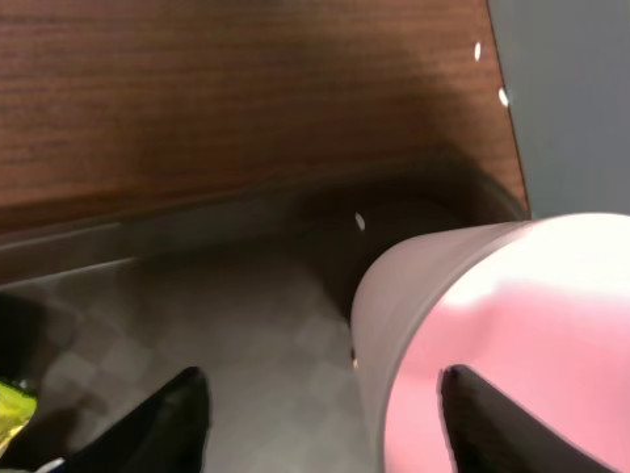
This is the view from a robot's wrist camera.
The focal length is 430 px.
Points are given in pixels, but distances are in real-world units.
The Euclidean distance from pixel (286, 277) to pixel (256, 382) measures 3.7cm.
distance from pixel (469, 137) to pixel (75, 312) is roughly 15.3cm
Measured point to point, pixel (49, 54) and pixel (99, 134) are 3.0cm apart.
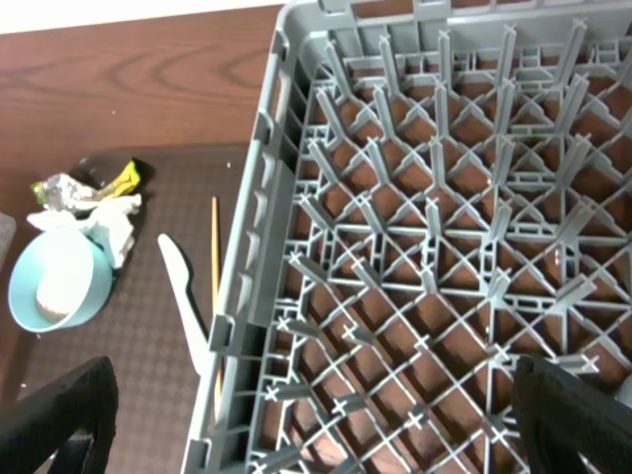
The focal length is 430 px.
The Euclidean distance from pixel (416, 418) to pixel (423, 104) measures 30.2cm.
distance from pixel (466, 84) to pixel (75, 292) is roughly 49.6cm
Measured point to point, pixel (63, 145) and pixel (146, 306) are 30.0cm apart.
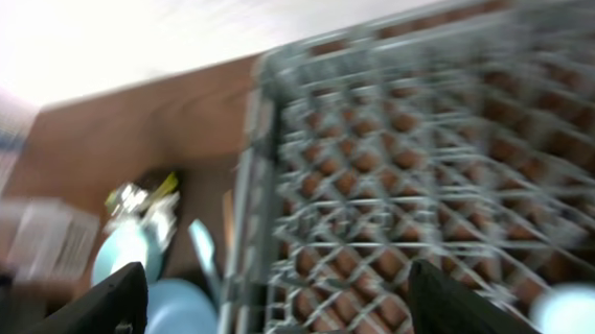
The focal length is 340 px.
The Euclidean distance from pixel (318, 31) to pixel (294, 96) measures 12.6cm.
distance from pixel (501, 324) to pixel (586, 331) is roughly 23.4cm
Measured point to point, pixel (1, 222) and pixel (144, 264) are 57.5cm apart.
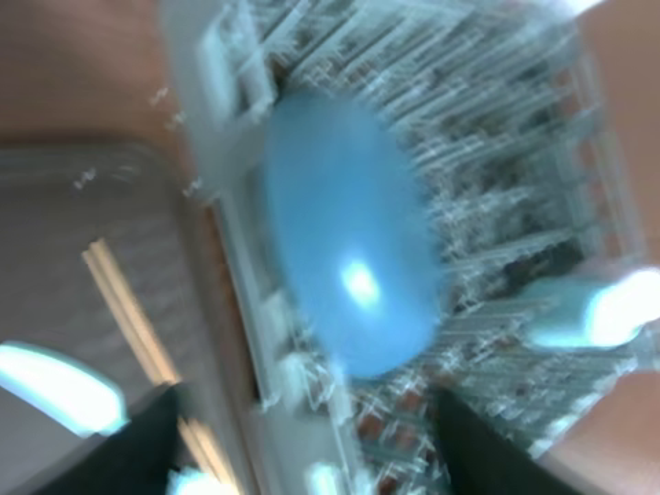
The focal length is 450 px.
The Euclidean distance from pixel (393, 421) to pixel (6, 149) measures 35.2cm.
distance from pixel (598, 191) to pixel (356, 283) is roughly 47.3cm
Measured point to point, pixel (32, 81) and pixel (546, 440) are 55.4cm apart.
